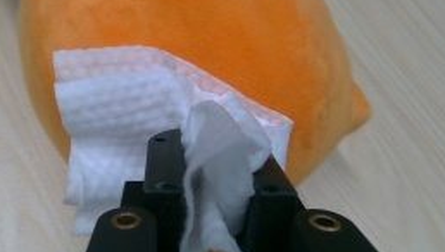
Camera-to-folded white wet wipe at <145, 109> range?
3.5 inches.
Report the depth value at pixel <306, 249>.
2.6 inches.
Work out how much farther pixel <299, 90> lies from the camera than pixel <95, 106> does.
0.9 inches.
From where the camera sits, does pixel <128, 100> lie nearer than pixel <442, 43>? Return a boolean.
True
